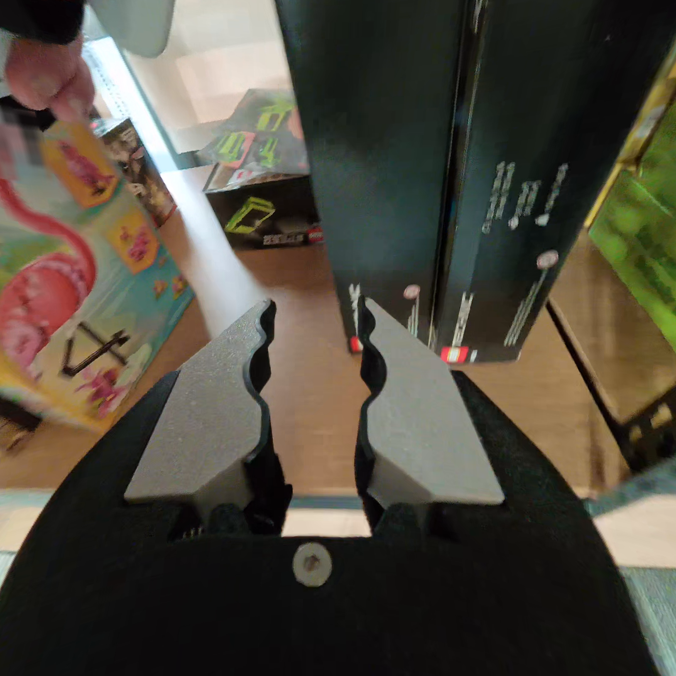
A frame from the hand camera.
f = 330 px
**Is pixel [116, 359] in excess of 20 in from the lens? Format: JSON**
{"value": false}

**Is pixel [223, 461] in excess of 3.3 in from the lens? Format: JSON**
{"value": false}

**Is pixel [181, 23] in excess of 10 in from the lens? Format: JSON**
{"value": true}

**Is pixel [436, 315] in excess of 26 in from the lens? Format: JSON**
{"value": false}

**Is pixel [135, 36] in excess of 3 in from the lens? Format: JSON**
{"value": true}

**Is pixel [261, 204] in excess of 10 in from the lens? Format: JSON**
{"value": true}

